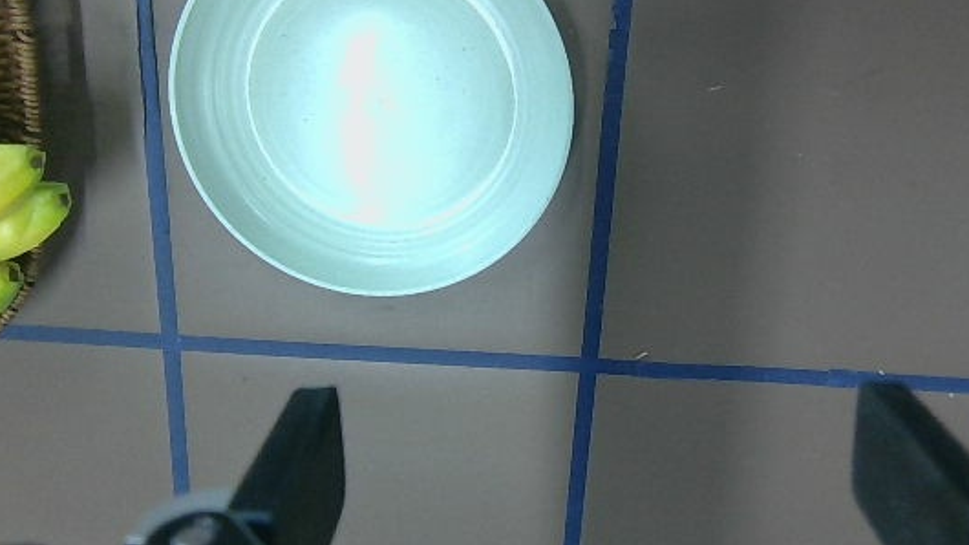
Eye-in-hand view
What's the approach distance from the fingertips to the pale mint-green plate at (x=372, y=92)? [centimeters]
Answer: 28.1
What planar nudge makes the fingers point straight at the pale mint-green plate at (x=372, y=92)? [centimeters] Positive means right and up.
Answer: [-10.0, +3.3]
